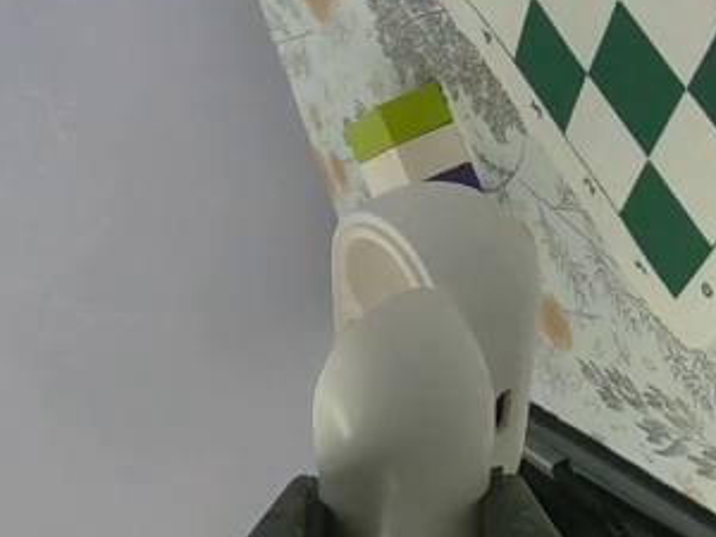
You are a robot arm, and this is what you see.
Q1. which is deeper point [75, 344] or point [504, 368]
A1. point [75, 344]

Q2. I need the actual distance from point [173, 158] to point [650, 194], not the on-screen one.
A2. about 506mm

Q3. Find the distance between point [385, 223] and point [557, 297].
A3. about 333mm

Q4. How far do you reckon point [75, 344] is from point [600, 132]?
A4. about 536mm

